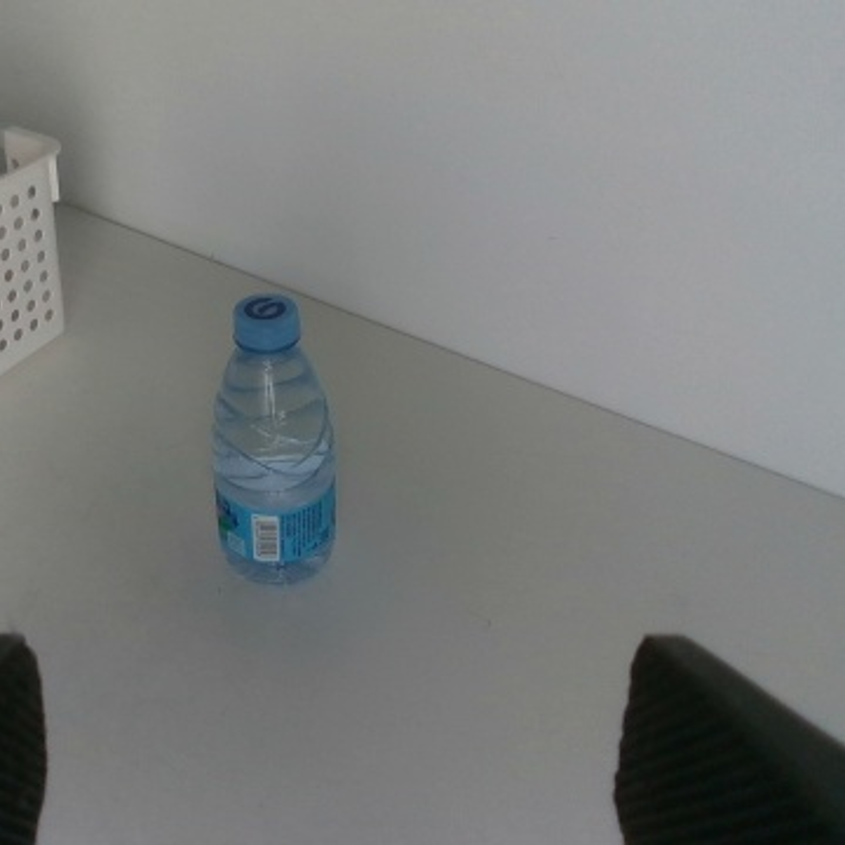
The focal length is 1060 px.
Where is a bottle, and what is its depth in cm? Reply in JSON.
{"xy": [273, 430], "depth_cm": 50.2}
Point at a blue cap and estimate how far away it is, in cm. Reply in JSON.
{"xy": [268, 325], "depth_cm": 48.3}
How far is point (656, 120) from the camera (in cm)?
56.8
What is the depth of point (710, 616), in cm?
55.2
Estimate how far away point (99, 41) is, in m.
0.800
